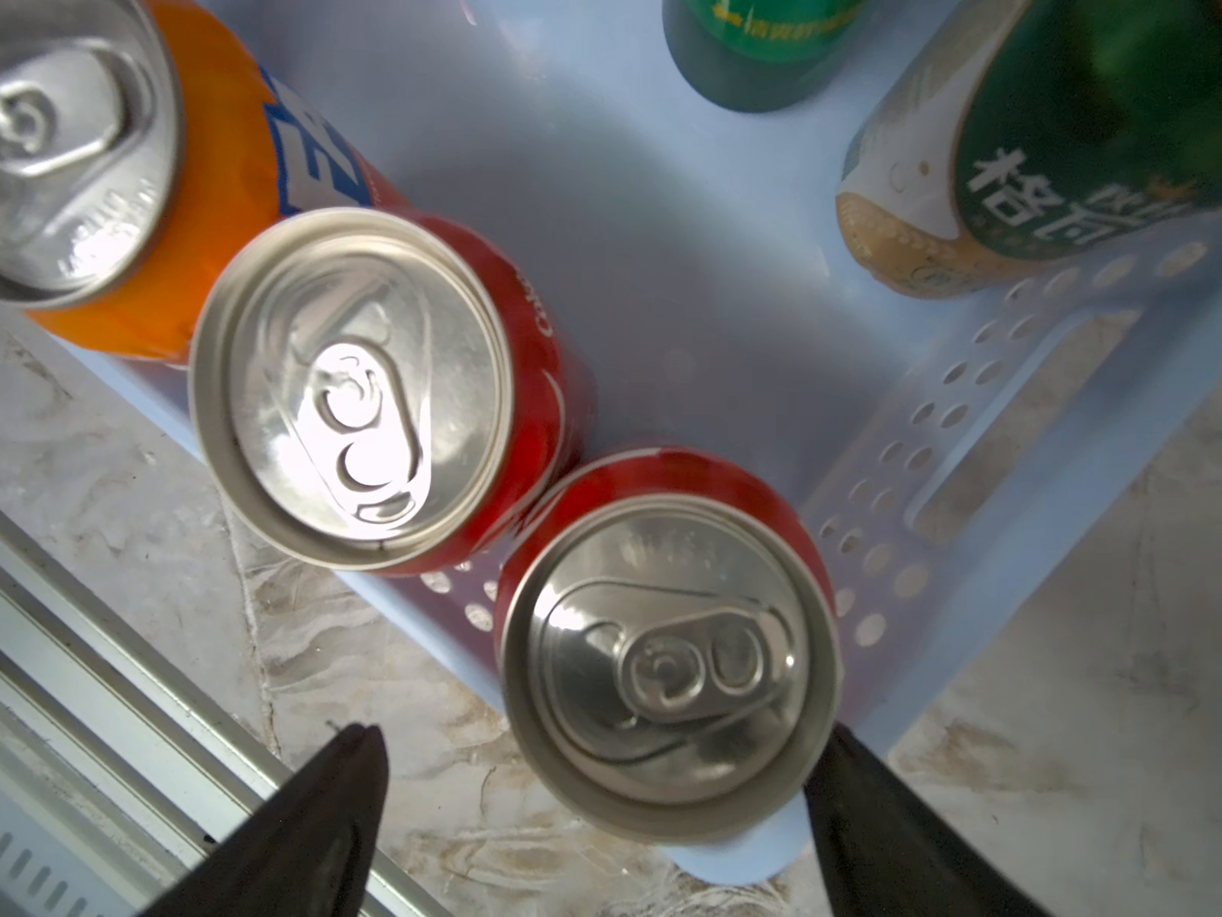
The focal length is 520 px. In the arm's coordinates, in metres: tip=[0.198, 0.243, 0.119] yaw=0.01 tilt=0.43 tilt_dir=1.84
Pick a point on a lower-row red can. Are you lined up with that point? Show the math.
Lower-row red can: at (664, 622)
Where the gripper would land: (598, 750)
Gap right in the image ~ 0.011 m
Gap up in the image ~ 0.027 m
Image right, in the arm's axes = (cos(yaw), sin(yaw)) = (cos(0.01), sin(0.01)) = (1.000, 0.010)
Image up, in the arm's axes = (-sin(yaw), cos(yaw)) = (-0.010, 1.000)
Move = gap right * image right + gap up * image up = 0.011 * (1.000, 0.010) + 0.027 * (-0.010, 1.000) = (0.011, 0.027) m
Target = tip + move = (0.198, 0.243) + (0.011, 0.027) = (0.209, 0.270) m
Length of the move = sqrt(0.011**2 + 0.027**2) = 0.029 m
Lined up (within 0.02 m)? 0.029 >= 0.02, so no
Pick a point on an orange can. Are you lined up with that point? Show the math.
Orange can: at (109, 150)
Where the gripper would land: (598, 750)
Gap right in the image ~ -0.080 m
Gap up in the image ~ 0.097 m
Image right, in the arm's axes = (cos(yaw), sin(yaw)) = (cos(0.01), sin(0.01)) = (1.000, 0.010)
Image up, in the arm's axes = (-sin(yaw), cos(yaw)) = (-0.010, 1.000)
Move = gap right * image right + gap up * image up = -0.080 * (1.000, 0.010) + 0.097 * (-0.010, 1.000) = (-0.081, 0.096) m
Target = tip + move = (0.198, 0.243) + (-0.081, 0.096) = (0.117, 0.339) m
Length of the move = sqrt((-0.081)**2 + 0.096**2) = 0.126 m
Lined up (within 0.02 m)? 0.126 >= 0.02, so no
